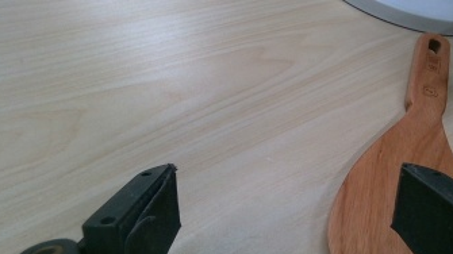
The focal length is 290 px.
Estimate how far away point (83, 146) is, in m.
0.146
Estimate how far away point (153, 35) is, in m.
0.199
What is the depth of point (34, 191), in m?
0.131
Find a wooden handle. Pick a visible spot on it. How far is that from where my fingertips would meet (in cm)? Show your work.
Where the fingertips would meet: at (283, 181), depth ≈ 11.4 cm
Wooden handle: at (426, 95), depth ≈ 19.2 cm
Ahead = object depth - fingertip depth = 19.2 - 11.4 = 7.8 cm
Right of the fingertips ≈ 10.1 cm
Down from the fingertips ≈ -5.2 cm
Distance = sqrt(ahead^2 + right^2 + down^2) = sqrt(7.8^2 + 10.1^2 + (-5.2)^2) = 13.8 cm
